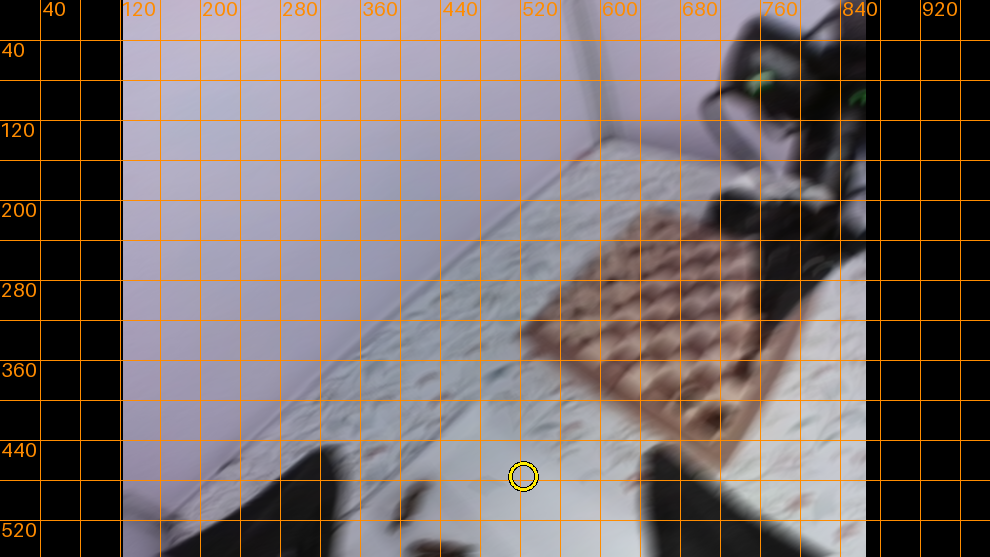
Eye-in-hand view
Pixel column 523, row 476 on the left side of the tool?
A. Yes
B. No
B.
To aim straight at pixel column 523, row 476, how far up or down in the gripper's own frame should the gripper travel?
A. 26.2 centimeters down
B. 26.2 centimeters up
A.
